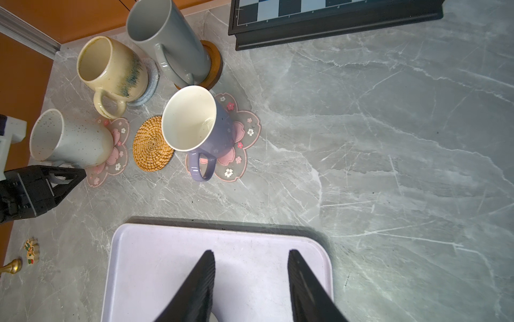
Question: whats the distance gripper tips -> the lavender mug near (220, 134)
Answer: about 17.9cm

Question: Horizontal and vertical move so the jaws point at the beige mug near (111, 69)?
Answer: left 24.3cm; up 7.5cm

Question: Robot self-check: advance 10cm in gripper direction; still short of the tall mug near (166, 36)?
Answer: yes

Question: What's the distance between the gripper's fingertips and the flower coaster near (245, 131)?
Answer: about 23.7cm

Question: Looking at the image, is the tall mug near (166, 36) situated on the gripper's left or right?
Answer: left

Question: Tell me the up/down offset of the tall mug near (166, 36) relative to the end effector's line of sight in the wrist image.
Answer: up 11.5cm

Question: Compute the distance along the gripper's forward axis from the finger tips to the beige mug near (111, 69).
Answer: about 27.3cm

